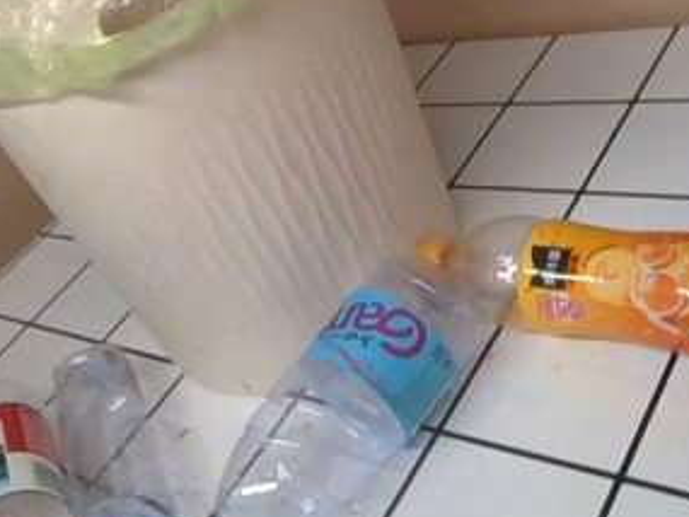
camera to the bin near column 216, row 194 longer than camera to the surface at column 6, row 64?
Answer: yes
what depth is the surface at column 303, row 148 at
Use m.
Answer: approximately 0.498m
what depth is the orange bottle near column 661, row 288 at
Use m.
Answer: approximately 0.463m
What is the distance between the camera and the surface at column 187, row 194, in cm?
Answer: approximately 49.0cm
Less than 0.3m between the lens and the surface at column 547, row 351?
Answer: no
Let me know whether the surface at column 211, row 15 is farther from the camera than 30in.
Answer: no
